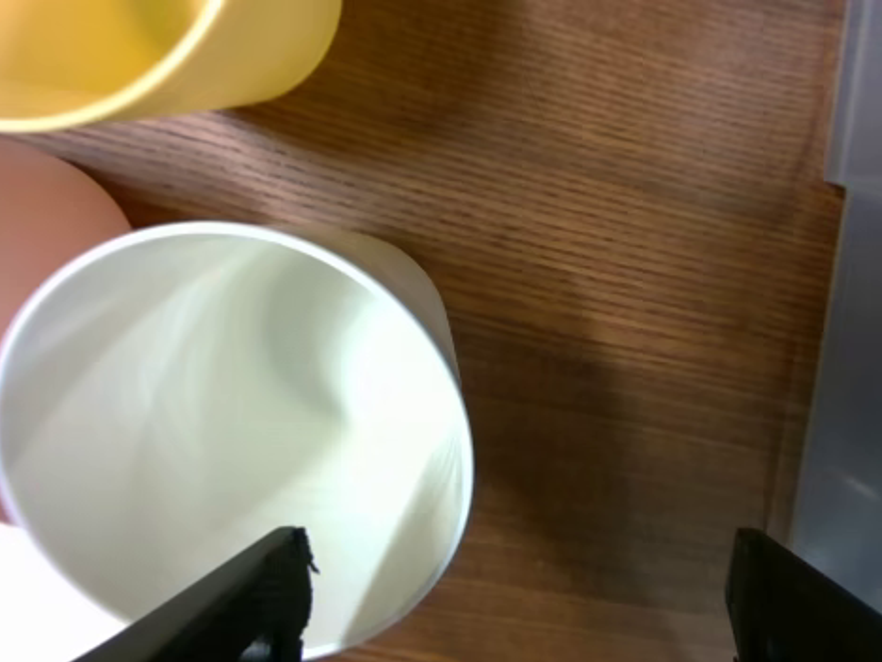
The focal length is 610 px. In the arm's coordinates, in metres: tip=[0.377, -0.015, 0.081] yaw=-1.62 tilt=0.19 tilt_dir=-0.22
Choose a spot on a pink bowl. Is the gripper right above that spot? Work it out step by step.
Pink bowl: pixel (17, 214)
Going straight down, the gripper lands at: (512, 371)
Gap right in the image ≈ -0.105 m
Gap up in the image ≈ 0.049 m
Image right, in the arm's axes = (cos(yaw), sin(yaw)) = (cos(-1.62), sin(-1.62)) = (-0.049, -0.999)
Image up, in the arm's axes = (-sin(yaw), cos(yaw)) = (0.999, -0.049)
Move = gap right × image right + gap up × image up = -0.105 × (-0.049, -0.999) + 0.049 × (0.999, -0.049) = (0.054, 0.102) m
Goal = tip + move = (0.377, -0.015) + (0.054, 0.102) = (0.431, 0.087) m
Length of the move = √(0.054² + 0.102²) = 0.115 m
Lined up (within 0.02 m)? 0.115 ≥ 0.02, so no
